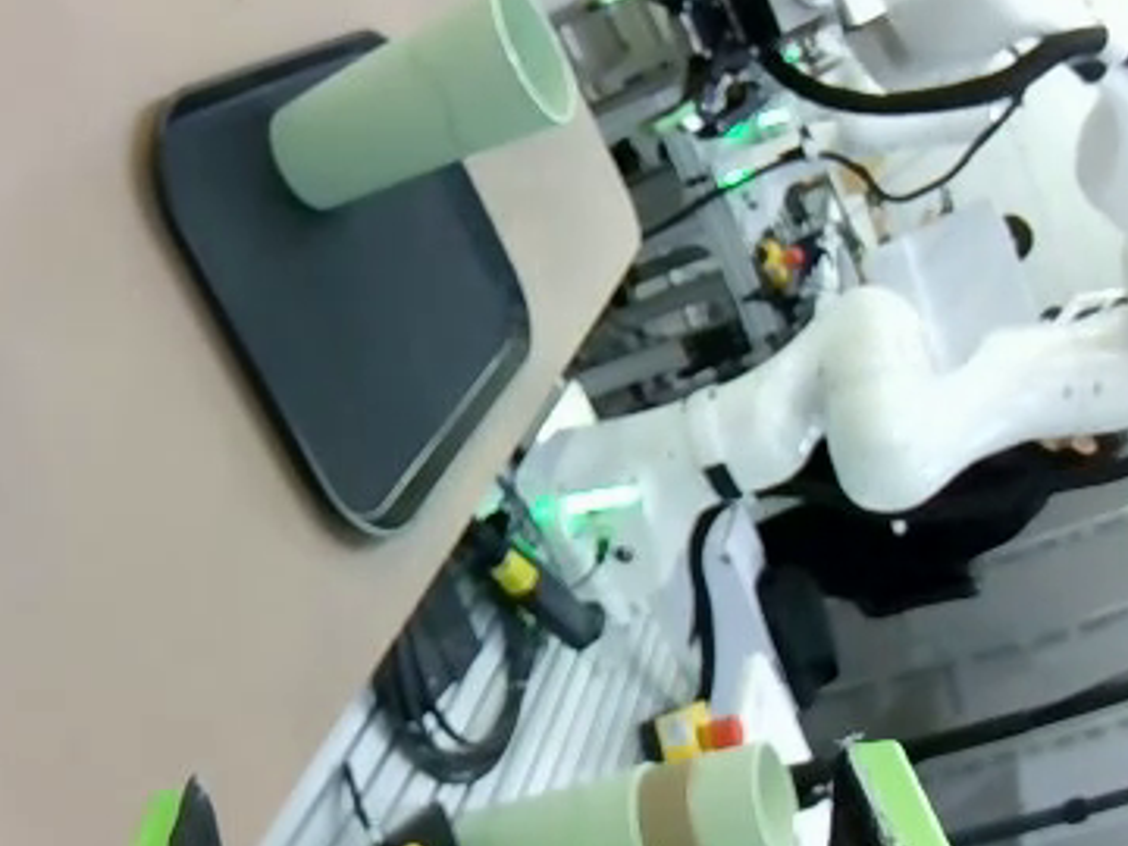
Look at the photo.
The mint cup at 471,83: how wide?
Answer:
7.1 cm
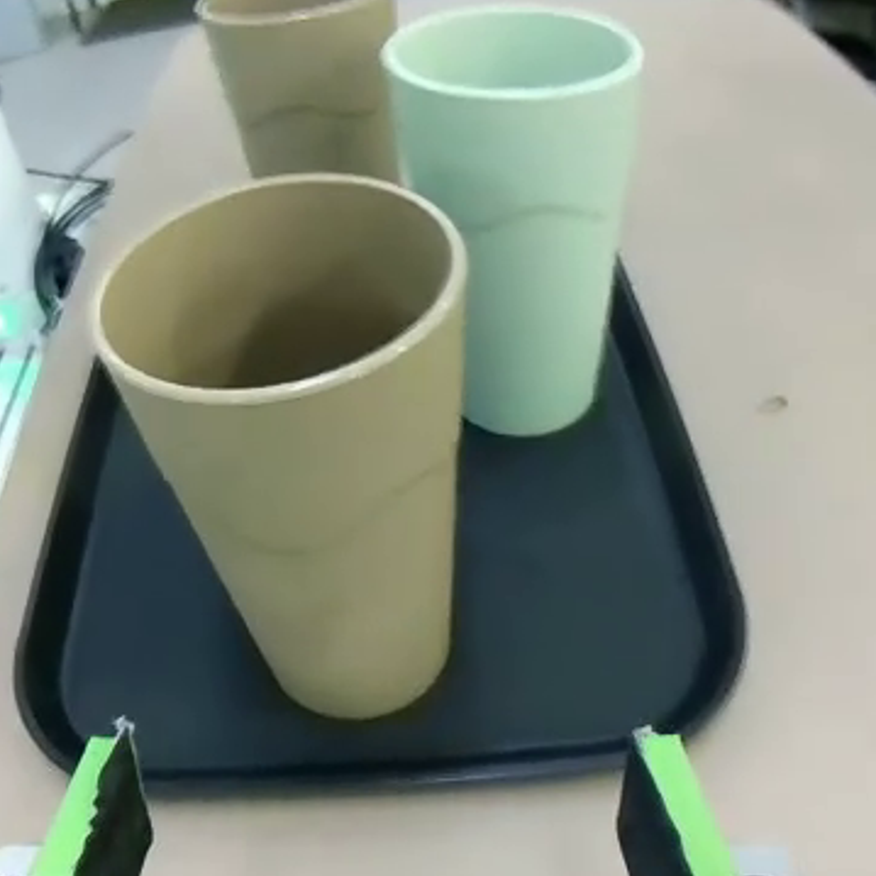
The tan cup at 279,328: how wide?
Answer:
7.3 cm
